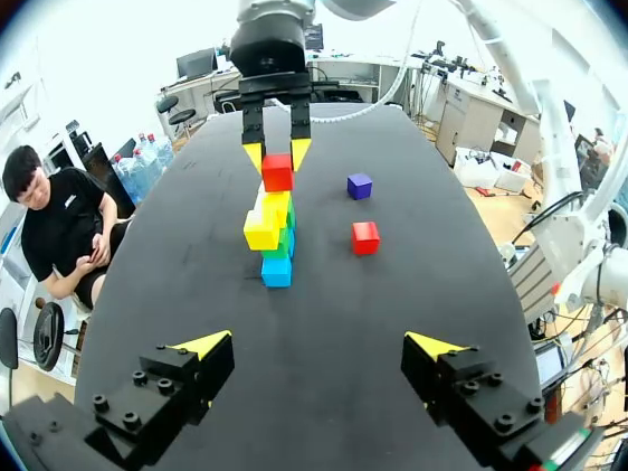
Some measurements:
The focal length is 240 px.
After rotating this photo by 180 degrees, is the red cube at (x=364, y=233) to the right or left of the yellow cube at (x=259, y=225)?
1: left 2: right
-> 1: left
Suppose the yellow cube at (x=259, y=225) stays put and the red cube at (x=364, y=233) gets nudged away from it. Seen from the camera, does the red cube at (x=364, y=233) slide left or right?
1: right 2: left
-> 1: right
